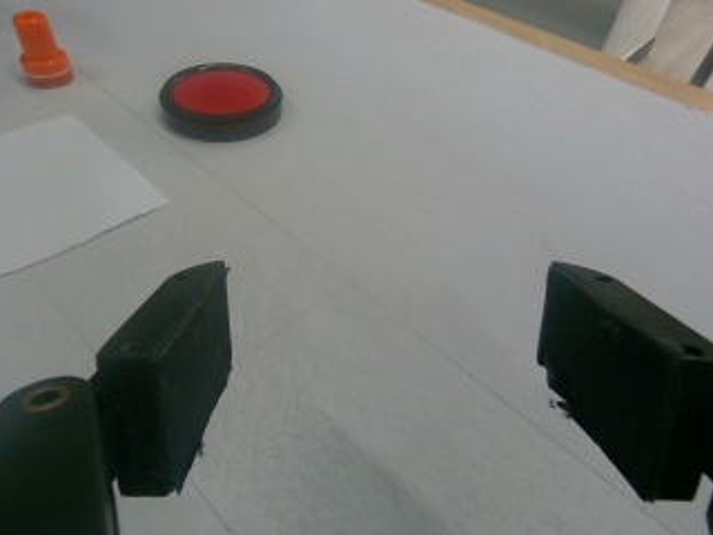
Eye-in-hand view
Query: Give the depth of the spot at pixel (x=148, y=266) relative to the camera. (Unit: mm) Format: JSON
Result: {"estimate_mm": 196}
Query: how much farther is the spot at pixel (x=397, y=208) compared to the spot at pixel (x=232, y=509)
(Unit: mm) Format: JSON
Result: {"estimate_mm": 99}
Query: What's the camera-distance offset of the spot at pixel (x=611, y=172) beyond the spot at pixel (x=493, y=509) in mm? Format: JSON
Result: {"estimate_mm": 130}
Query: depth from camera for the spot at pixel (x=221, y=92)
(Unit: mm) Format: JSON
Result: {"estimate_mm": 275}
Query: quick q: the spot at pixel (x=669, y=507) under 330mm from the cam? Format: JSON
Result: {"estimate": true}
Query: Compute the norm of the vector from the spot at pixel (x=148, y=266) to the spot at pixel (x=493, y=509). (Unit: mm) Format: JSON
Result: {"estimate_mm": 154}
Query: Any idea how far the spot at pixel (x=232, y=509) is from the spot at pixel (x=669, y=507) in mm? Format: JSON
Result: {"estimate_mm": 132}
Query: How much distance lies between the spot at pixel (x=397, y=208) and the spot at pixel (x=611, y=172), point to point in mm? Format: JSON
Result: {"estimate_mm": 131}
